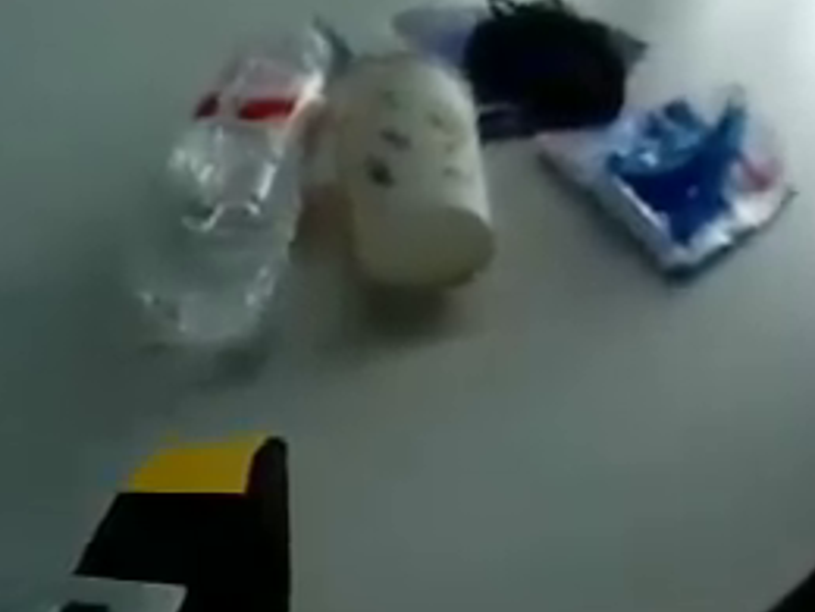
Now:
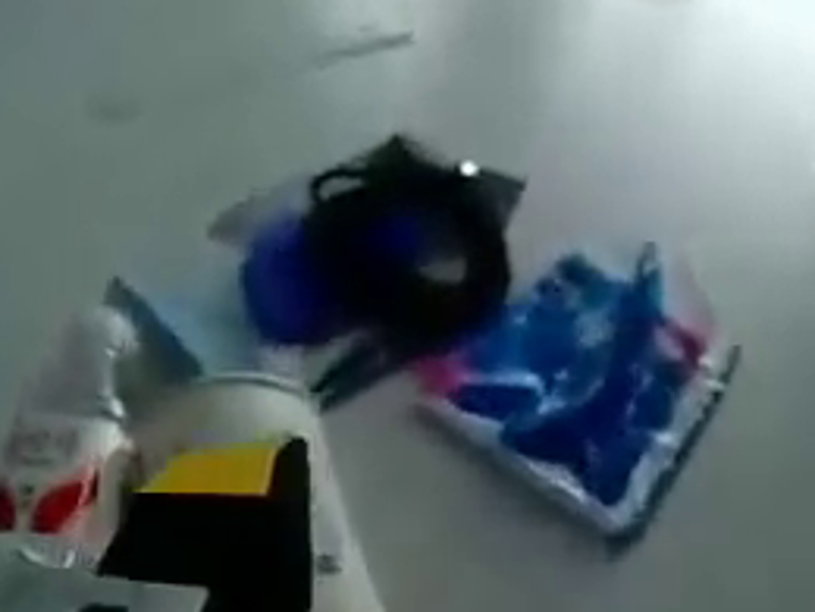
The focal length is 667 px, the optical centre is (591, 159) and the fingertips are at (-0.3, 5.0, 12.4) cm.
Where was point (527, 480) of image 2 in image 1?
[616, 213]
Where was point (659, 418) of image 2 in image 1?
[725, 212]
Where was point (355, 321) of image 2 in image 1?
[499, 97]
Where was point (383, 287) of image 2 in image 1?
[526, 80]
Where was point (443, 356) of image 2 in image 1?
[564, 133]
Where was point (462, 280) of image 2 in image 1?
[589, 89]
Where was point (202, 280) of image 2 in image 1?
[379, 44]
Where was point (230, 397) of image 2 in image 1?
[418, 67]
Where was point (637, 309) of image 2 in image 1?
[719, 144]
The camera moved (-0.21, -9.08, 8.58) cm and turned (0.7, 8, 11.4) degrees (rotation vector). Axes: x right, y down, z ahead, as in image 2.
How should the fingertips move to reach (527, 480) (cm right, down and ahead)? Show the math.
Same point in image 1: (616, 213)
Lens distortion: too large to triangulate
Depth ≈ 24.5 cm
Right of the camera ≈ -2.6 cm
Down from the camera ≈ 12.8 cm
From the fingertips = (right, down, depth) − fingertips = (-2.6, 12.8, 24.5) − (-0.3, 5.0, 12.4) = (-2.3, 7.8, 12.1) cm
Between the fingers? no
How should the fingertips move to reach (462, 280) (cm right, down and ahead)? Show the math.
Same point in image 1: (589, 89)
Lens distortion: small
With the camera's turn undone = (589, 89) rotated by (-0.7, -8, -11.4) degrees = (483, 108)
Shift in y = 108 − 280 = -172 px
Pixels from centre = 108 − 159 = -51 px
Depth = (focal length × move down − pixels from centre × move ahead) ÷ shift = (667 × (-9.08) − (-51) × 8.58) ÷ (-172) = (-6056.36 − (-437.58)) ÷ (-172) = -5618.78 ÷ (-172) = 32.7 cm
Right of the camera ≈ -6.5 cm
Down from the camera ≈ 6.1 cm
From the fingertips = (right, down, depth) − fingertips = (-6.5, 6.1, 32.7) − (-0.3, 5.0, 12.4) = (-6.2, 1.1, 20.3) cm
Between the fingers? no
